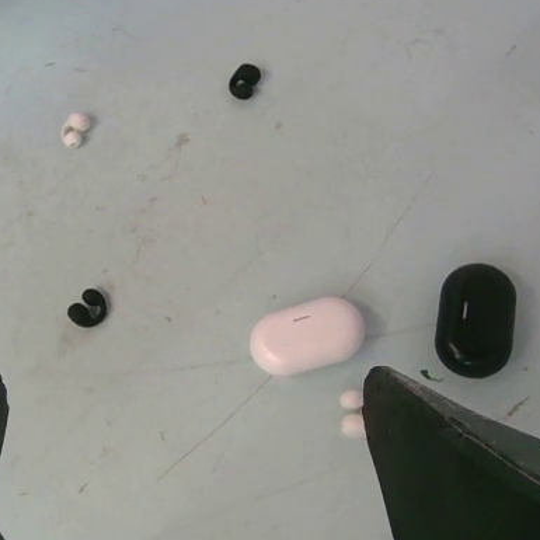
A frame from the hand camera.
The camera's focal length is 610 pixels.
deeper object, the black C-shaped bud @ x=87, y=307 vs the shut white case:
The black C-shaped bud
estimated 3D distance, the white bud @ x=76, y=124 to the black C-shaped bud @ x=87, y=307:
0.152 m
distance from camera to the white bud @ x=76, y=124:
0.464 m
true length of the shut white case:
0.067 m
the shut white case grip opening:
0.038 m
